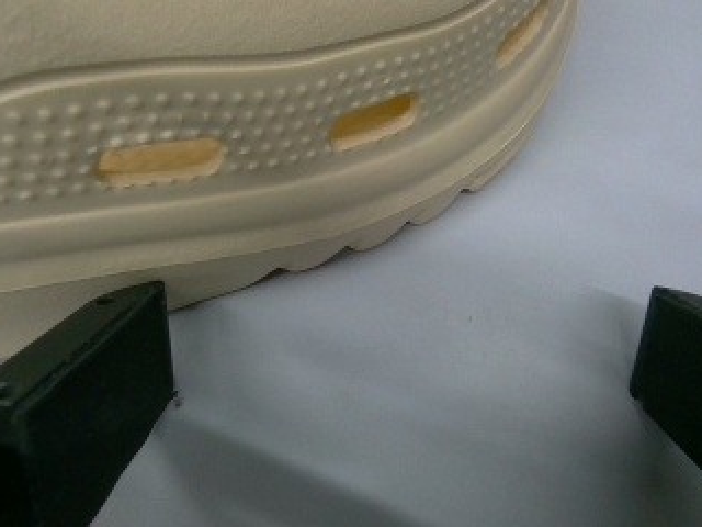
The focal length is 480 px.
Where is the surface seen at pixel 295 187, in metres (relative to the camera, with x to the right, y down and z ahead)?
(-0.012, -0.017, 0.105)

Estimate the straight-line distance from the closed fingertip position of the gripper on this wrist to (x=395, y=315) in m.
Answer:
0.02

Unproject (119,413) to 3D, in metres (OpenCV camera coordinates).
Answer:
(-0.036, 0.024, 0.075)

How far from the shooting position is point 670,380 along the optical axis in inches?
3.30

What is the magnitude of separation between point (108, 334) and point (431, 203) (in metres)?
0.09

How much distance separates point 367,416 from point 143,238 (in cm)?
6.9

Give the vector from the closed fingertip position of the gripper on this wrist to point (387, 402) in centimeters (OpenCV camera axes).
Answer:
(0.0, 2.9, 1.0)

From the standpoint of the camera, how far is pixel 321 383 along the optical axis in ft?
0.41

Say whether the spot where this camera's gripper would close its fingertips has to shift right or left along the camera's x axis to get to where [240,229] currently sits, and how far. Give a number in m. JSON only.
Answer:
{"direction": "left", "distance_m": 0.035}

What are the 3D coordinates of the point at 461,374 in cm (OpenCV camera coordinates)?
(2.9, 2.9, 12.5)

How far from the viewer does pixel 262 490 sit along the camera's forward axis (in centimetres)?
11.6

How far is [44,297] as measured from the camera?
0.11m

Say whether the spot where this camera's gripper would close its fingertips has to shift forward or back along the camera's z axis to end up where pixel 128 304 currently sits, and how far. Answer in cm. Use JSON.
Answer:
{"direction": "back", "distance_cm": 3.2}

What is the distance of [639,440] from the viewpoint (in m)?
0.12

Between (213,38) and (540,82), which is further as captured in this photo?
(540,82)

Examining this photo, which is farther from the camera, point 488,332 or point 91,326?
point 488,332

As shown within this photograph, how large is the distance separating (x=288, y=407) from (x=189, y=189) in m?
0.06

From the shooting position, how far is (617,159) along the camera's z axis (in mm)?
151

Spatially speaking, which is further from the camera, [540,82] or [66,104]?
[540,82]

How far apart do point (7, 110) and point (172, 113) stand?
0.079ft

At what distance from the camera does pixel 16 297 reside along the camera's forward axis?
104 mm

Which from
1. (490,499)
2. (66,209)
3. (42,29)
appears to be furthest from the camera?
(490,499)

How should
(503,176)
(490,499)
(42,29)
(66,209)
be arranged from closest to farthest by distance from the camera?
(42,29) < (66,209) < (490,499) < (503,176)

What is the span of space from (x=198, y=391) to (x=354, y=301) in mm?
48

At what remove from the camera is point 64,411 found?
62mm

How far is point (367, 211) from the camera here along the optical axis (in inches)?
4.79

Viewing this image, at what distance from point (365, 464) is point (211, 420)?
41 mm
